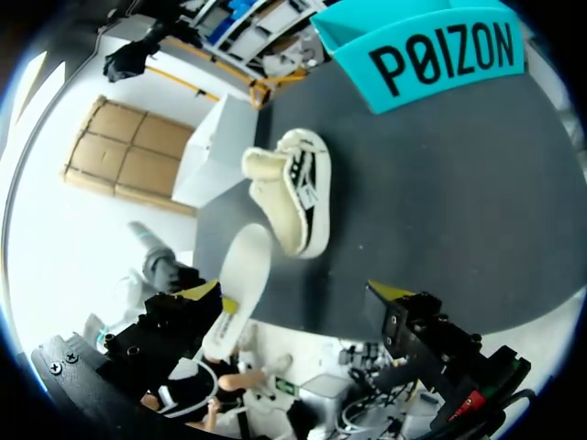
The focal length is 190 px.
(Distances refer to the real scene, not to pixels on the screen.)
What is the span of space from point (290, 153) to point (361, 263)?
0.207 meters

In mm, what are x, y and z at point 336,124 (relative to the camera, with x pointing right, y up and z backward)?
(86, 193, -365)

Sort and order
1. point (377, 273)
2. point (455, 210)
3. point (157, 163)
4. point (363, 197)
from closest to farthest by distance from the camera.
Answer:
1. point (455, 210)
2. point (377, 273)
3. point (363, 197)
4. point (157, 163)

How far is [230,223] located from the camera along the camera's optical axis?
0.567m

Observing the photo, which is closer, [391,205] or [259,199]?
[391,205]

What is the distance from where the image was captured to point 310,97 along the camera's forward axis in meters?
0.445

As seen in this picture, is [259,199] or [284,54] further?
[284,54]

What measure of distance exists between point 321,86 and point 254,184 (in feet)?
1.097

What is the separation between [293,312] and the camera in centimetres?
33.6

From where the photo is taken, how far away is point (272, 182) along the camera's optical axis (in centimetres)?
34.7

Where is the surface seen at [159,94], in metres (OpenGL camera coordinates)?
(-1.419, 1.284, -1.355)

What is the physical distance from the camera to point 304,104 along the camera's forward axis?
0.453 meters

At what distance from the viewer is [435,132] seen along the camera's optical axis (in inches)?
8.72

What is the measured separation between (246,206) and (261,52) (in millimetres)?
2347

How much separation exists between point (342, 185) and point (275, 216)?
0.419 ft

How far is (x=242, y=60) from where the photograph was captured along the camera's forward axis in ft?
5.539

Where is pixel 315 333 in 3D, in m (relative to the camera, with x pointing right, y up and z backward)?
(0.037, -0.203, -0.295)

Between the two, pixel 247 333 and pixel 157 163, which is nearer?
pixel 157 163

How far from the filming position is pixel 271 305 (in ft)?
1.239

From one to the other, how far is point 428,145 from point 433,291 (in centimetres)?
21.1

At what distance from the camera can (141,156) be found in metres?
1.133

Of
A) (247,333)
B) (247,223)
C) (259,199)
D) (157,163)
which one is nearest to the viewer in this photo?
(259,199)

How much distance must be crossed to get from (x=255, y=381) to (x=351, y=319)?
1383 mm
